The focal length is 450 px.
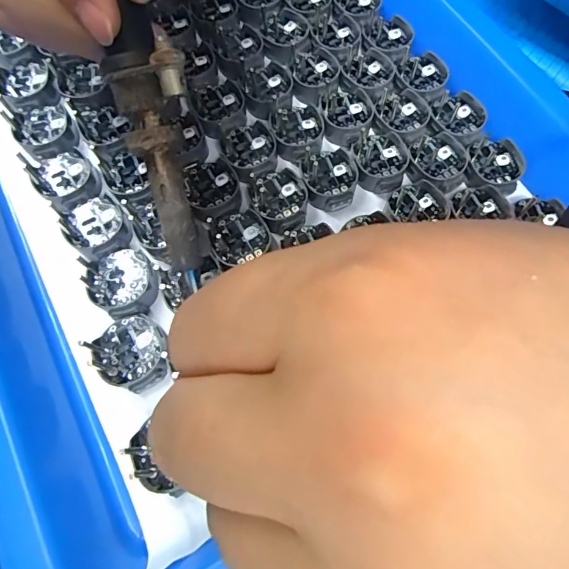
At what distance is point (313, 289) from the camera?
0.068 m

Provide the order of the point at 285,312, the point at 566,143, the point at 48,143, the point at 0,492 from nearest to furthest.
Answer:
the point at 285,312 → the point at 0,492 → the point at 566,143 → the point at 48,143

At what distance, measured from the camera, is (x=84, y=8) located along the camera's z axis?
135mm

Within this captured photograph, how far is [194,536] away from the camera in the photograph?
0.162 m

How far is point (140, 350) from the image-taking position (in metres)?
0.181

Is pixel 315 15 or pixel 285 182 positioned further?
pixel 315 15

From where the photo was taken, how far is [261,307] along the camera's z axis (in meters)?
0.074

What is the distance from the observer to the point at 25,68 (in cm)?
22.7

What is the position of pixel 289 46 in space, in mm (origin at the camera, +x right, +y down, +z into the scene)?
(3, -126, 225)

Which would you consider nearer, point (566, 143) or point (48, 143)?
point (566, 143)

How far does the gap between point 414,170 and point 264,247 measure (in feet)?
0.256

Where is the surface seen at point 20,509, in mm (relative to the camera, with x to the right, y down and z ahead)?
(-81, 69, 150)

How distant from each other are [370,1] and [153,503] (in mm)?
265

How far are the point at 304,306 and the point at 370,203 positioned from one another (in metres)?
0.151

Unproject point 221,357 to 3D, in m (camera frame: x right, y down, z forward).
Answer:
(-0.011, 0.012, 0.081)

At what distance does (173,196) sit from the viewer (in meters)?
0.165

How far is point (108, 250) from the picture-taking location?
194mm

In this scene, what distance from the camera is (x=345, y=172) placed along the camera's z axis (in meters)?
0.203

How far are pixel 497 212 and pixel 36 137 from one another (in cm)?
21.7

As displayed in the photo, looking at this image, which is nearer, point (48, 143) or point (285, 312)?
point (285, 312)

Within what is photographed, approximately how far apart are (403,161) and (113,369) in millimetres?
153

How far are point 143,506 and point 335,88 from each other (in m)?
0.200

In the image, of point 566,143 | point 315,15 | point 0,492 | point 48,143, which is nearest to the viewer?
point 0,492
